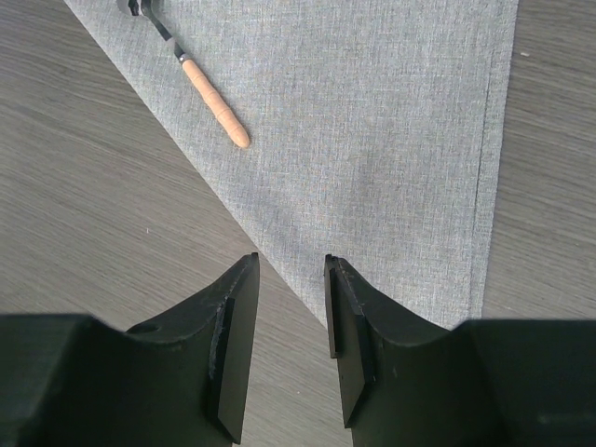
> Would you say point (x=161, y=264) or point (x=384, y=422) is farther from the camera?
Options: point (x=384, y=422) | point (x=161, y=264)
point (x=161, y=264)
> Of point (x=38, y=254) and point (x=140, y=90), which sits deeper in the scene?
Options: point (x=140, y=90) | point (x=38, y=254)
point (x=38, y=254)
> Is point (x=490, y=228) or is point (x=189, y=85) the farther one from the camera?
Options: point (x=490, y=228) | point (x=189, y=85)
point (x=189, y=85)
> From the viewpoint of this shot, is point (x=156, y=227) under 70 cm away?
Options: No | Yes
Yes
